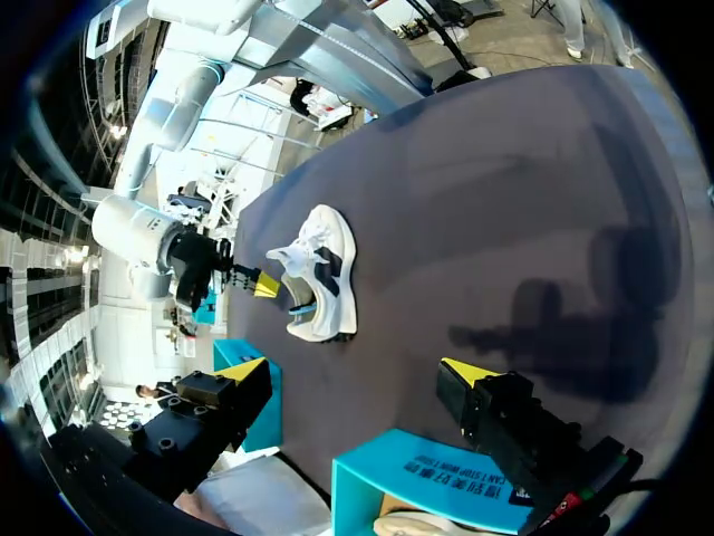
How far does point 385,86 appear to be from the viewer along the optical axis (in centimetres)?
62.5

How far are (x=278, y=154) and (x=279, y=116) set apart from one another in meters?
0.744

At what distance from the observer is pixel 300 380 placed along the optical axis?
0.563m

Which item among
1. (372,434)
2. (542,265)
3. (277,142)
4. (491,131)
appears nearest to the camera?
(542,265)

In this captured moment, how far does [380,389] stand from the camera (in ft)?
1.262

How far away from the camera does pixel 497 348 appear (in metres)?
0.261

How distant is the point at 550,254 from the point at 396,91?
76.2 cm

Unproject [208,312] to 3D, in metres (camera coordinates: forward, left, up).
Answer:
(1.485, 1.086, -0.287)

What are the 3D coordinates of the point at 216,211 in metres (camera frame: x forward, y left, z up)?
(3.852, 2.639, 1.176)

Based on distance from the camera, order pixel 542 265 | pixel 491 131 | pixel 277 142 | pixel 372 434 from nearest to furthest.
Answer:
pixel 542 265, pixel 491 131, pixel 372 434, pixel 277 142

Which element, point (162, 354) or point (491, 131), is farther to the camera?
point (162, 354)

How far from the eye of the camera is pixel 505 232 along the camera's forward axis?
27.2 cm

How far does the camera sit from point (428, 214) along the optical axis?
0.364 meters

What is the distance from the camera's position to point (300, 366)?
0.568 metres

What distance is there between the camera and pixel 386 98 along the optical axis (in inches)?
26.74

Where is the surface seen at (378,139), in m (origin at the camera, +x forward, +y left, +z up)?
(0.469, -0.053, 0.302)

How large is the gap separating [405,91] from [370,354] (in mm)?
862

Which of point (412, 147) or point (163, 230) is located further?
point (412, 147)

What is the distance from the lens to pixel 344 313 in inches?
17.34

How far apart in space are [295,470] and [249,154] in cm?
445.1

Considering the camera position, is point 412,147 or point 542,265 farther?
point 412,147

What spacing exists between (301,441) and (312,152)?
2.424 meters

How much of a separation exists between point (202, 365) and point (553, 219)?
7041mm
